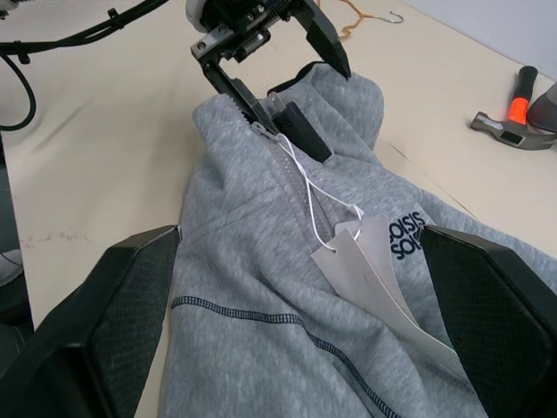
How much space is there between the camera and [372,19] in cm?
67.8

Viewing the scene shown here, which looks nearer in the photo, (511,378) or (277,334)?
(511,378)

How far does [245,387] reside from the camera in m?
0.193

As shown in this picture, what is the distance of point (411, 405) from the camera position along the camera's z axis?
18.8 centimetres

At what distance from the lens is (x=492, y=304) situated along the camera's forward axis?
0.227 feet

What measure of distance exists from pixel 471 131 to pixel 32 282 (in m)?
0.505

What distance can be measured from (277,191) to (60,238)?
0.199 m

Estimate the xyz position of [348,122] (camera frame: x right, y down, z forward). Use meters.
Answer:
(0.066, -0.082, 0.335)

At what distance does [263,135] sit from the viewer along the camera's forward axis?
25.4 centimetres

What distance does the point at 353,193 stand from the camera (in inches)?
10.21

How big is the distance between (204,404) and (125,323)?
16.0cm

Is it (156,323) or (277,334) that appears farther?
(277,334)

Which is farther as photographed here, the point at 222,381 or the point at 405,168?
the point at 405,168

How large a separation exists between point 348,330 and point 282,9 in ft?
0.745

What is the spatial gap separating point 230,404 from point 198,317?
5.5 centimetres

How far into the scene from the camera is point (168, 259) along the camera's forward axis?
0.093 m

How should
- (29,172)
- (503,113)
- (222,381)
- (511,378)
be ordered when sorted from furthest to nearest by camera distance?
1. (503,113)
2. (29,172)
3. (222,381)
4. (511,378)

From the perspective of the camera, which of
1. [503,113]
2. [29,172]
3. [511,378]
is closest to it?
[511,378]

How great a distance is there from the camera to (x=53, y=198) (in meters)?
0.325

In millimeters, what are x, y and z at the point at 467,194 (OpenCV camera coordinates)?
(200, -15, 375)

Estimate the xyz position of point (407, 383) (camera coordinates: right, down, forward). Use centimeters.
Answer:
(7.2, 9.7, 19.6)

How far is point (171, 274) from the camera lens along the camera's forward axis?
0.314ft

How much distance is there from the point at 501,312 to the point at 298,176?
0.190 metres
